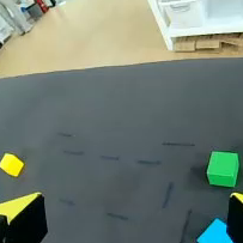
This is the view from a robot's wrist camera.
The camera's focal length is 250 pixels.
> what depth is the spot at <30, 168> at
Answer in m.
0.45 m.
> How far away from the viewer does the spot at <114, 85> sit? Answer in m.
0.49 m.
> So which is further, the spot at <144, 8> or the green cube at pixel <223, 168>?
The spot at <144, 8>.
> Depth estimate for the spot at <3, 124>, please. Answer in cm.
60 cm.
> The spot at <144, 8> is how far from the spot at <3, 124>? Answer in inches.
84 in.
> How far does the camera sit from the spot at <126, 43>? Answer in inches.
80 in.
